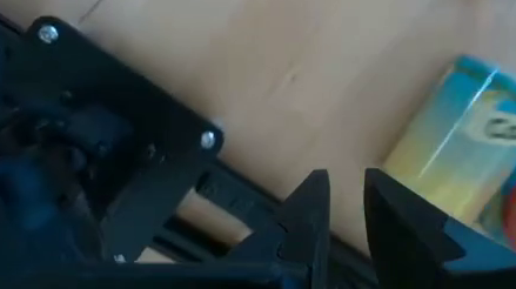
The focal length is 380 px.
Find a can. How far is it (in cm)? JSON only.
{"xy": [484, 115], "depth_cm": 22.6}
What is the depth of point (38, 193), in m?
0.124
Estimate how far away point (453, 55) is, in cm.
26.2
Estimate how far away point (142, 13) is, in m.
0.236
